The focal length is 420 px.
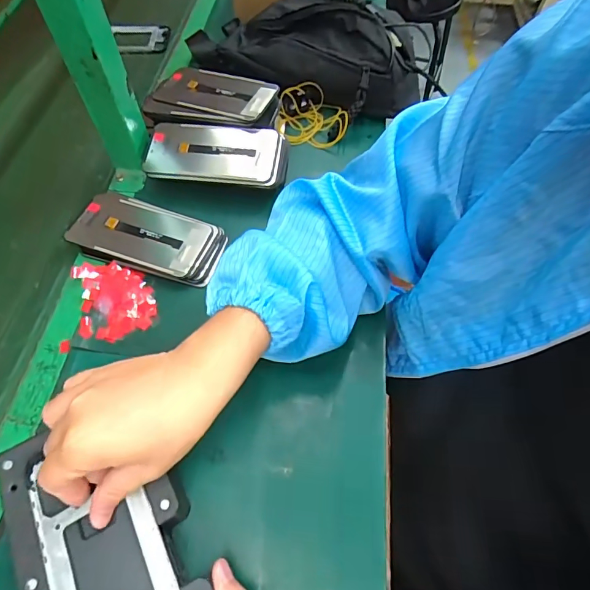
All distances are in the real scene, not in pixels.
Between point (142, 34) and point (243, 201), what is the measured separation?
0.44 m

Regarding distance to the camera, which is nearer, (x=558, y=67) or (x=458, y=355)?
(x=558, y=67)

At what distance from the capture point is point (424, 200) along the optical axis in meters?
0.32

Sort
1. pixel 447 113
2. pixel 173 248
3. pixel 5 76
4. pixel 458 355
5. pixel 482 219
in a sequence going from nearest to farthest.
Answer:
pixel 482 219, pixel 447 113, pixel 458 355, pixel 173 248, pixel 5 76

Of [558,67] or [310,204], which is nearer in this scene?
[558,67]

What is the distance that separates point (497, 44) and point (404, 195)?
8.335 feet

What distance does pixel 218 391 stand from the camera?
286mm

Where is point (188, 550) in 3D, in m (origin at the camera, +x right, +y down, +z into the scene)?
(-0.084, 0.197, 0.339)

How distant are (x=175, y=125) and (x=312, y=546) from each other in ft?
1.52

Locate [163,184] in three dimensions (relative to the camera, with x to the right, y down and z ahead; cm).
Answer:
(-15.8, -13.2, 48.5)

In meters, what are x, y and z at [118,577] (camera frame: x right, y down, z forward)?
(-0.120, 0.189, 0.293)

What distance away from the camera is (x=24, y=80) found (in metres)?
0.53

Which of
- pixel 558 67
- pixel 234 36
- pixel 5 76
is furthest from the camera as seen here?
pixel 234 36

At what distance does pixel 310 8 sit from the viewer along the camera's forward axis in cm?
55.7

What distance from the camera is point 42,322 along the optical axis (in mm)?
425

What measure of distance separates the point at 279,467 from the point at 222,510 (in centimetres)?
5.7

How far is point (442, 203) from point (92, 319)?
0.35 m

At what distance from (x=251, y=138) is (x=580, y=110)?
1.145ft

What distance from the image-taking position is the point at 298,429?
0.39m

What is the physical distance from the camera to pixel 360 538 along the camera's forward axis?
352 mm

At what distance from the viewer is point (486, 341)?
12.46 inches

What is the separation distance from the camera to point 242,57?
0.59 m
